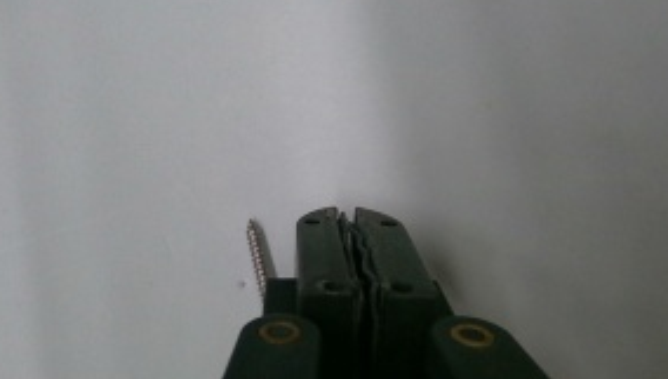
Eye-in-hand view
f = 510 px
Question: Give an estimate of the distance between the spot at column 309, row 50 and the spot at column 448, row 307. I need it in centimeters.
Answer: 7.4

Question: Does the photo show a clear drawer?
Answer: Nope

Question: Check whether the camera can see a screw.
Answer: Yep

